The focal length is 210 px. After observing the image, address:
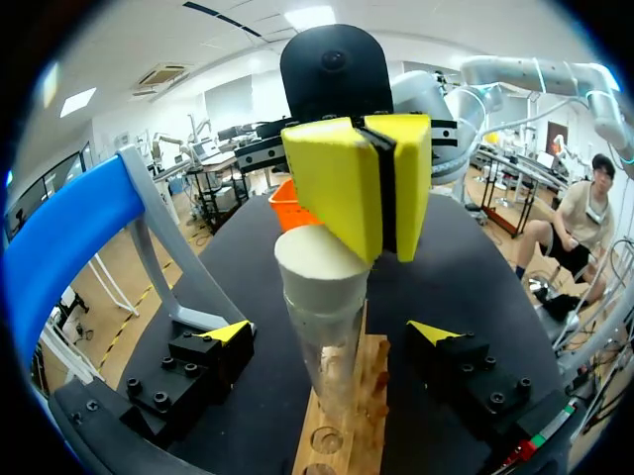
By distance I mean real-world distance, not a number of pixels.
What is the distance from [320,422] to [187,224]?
2.980 meters

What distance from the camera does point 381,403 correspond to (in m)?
0.166

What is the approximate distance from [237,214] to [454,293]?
22.95 inches

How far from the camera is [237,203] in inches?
96.11

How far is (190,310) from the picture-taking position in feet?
0.915

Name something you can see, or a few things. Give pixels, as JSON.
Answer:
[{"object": "tube", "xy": [331, 365]}, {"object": "stopper", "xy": [318, 261]}, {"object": "rack", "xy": [346, 439]}]

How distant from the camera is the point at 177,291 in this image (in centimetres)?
33.1

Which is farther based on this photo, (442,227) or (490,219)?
(490,219)

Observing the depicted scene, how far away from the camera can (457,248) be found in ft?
1.254

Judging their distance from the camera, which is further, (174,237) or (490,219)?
(490,219)

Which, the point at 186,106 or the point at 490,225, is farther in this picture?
the point at 186,106

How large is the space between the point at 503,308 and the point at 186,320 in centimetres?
51.3

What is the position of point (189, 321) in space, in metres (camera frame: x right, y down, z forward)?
(-0.214, 0.115, 0.262)

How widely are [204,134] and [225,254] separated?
187.19 inches

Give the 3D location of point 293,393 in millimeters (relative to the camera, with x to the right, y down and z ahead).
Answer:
(-38, 165, 195)

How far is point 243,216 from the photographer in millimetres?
565

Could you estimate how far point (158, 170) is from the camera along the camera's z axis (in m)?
3.291

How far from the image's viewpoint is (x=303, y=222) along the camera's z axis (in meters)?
0.429
